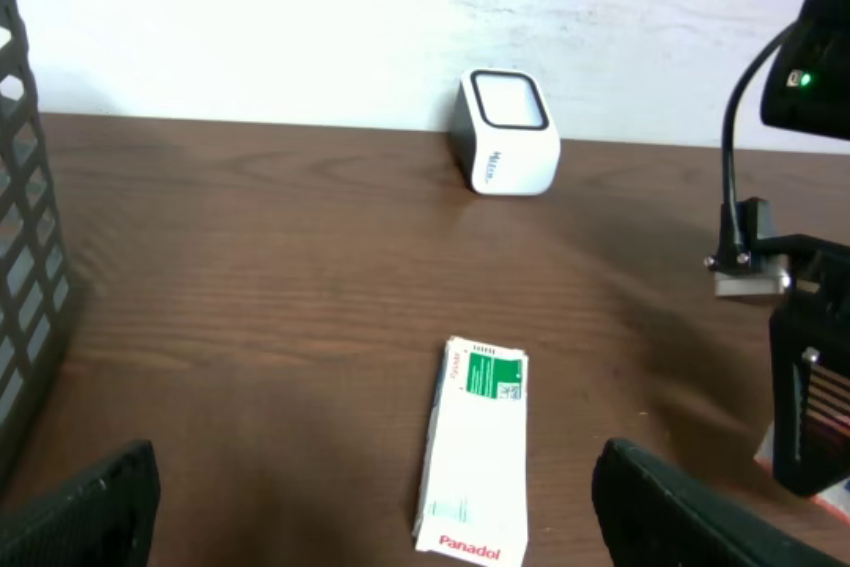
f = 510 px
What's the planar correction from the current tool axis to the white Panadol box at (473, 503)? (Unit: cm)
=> To face the white Panadol box at (473, 503) head-on, the hand should translate 4.9 cm right and 13.8 cm down.
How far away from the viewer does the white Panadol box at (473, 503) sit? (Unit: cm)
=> The distance between the camera and the white Panadol box at (473, 503) comes out to 25.5 cm.
